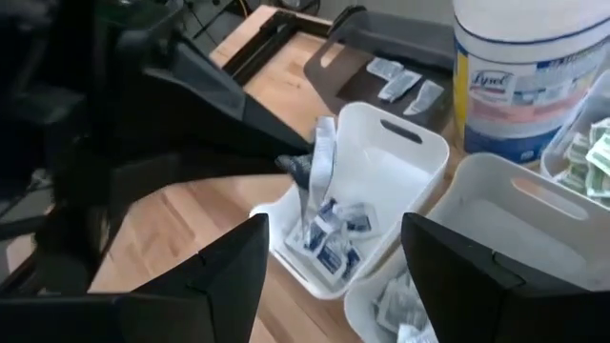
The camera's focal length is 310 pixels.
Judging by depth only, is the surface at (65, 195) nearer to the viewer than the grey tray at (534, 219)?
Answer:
Yep.
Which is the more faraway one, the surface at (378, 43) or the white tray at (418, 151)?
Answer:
The surface at (378, 43) is the farther one.
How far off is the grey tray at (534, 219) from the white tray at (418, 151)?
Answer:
12.7 cm
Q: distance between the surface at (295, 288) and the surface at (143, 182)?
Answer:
That's roughly 28.7 cm.
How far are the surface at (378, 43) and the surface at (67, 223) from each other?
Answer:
Approximately 46.6 cm.
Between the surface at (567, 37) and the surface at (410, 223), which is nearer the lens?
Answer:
That would be the surface at (410, 223).
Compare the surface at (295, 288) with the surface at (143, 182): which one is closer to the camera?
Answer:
The surface at (143, 182) is closest.
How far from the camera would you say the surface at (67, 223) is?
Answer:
Close to 12.6 cm.
